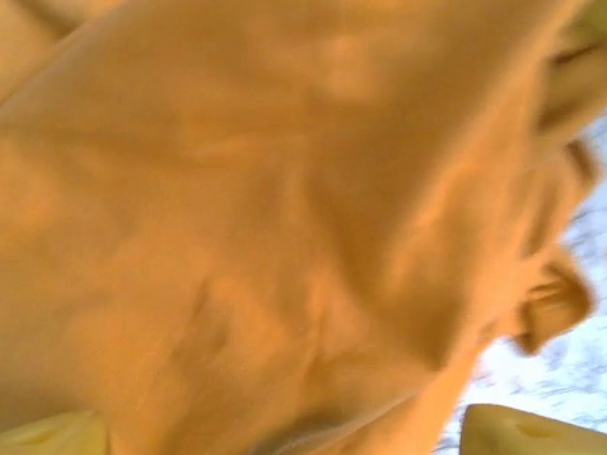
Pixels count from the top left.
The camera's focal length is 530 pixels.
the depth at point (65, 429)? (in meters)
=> ~0.079 m
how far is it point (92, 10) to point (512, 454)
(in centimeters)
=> ~20.6 cm
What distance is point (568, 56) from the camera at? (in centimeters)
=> ~10.2 cm
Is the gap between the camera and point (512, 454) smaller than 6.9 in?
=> yes
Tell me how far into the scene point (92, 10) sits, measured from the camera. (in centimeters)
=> ~20.3 cm
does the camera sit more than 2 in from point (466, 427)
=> yes
